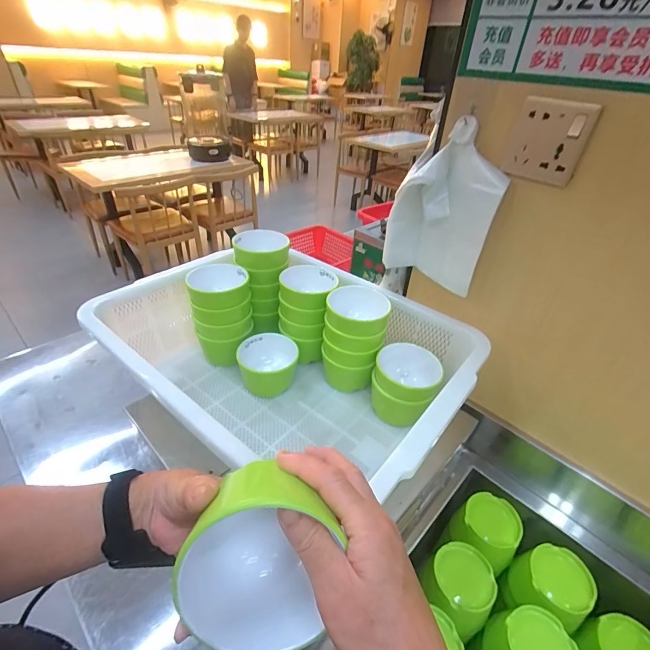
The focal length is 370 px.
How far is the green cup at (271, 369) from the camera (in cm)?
67.8
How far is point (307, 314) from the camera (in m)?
0.674
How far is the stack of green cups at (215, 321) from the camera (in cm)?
69.5
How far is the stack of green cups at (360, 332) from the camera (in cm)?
66.1
